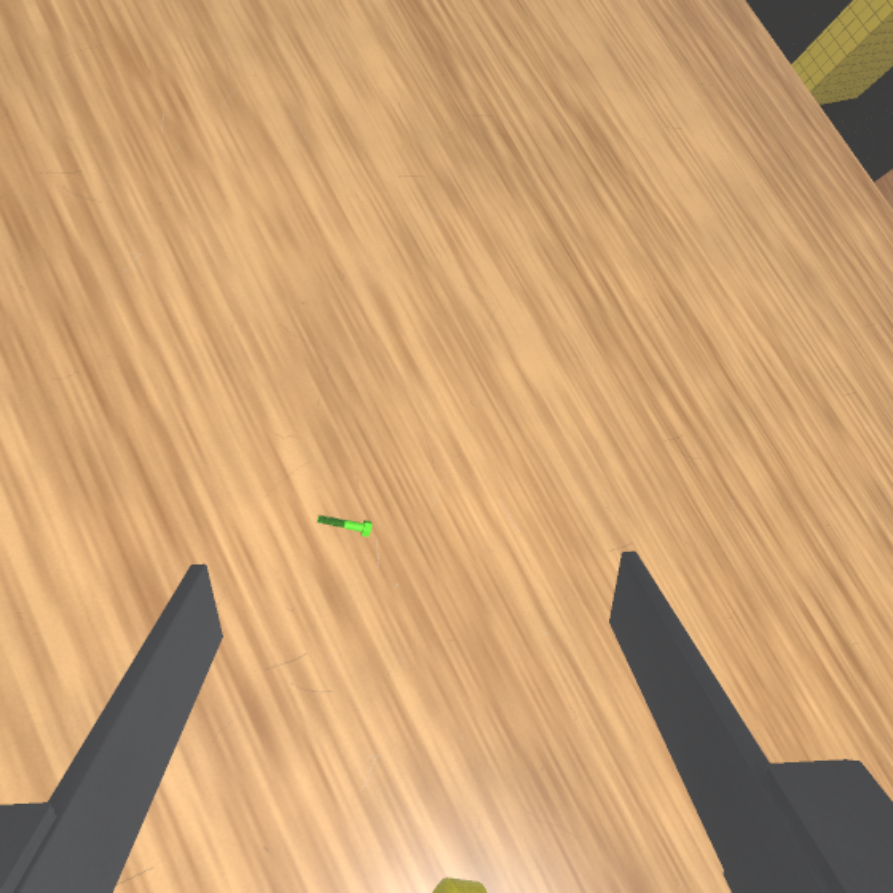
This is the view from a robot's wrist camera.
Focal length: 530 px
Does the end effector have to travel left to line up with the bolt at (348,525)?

Yes.

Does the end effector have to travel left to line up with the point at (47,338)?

Yes.

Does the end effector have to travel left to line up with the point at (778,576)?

No.

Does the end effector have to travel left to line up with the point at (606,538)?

No.

